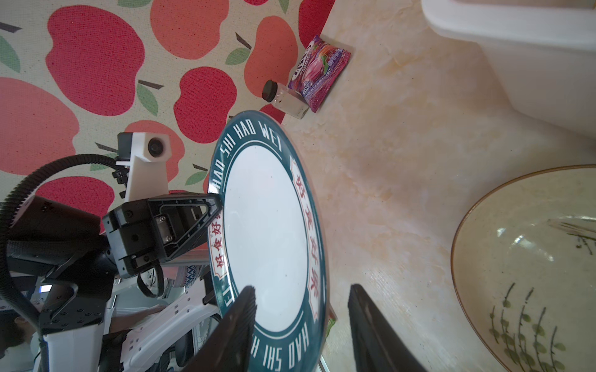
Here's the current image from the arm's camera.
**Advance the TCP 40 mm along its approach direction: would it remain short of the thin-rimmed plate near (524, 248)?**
Yes.

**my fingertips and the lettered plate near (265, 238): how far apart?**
75 mm.

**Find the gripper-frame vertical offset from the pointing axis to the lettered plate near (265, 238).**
Down: 24 mm.

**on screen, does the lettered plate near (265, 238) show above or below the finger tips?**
Above.

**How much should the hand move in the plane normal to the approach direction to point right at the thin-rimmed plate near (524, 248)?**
Right: 218 mm, down: 57 mm.

